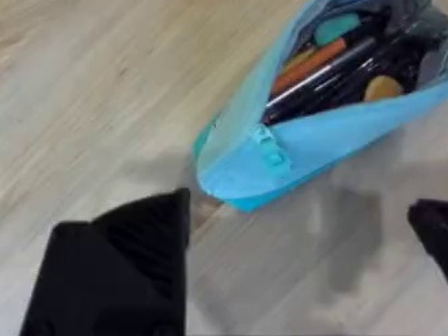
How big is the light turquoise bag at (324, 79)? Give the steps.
Physical size ≈ 22.0 cm
Edges: (196, 163), (434, 9)
Size in pixels = √((434 − 196)² + (163 − 9)²) = 283 px
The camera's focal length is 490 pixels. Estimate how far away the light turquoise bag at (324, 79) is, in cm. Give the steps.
Depth = focal length × physical size ÷ size in pixels = 490 × 22.0 ÷ 283 = 38.1 cm
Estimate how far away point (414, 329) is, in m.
0.407
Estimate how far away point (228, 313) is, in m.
0.417
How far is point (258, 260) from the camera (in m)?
0.420
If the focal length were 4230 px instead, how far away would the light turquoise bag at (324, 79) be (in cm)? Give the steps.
Depth = focal length × physical size ÷ size in pixels = 4230 × 22.0 ÷ 283 = 328.8 cm
